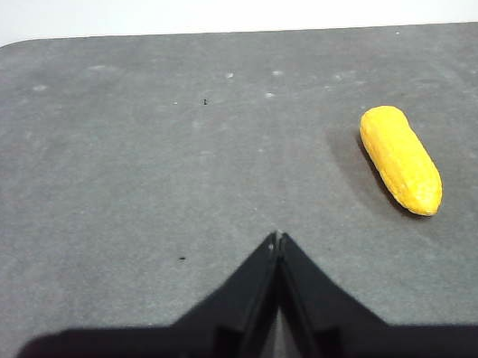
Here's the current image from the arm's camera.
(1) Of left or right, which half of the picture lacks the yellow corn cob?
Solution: Left.
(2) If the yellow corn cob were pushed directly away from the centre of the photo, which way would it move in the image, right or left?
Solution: Right.
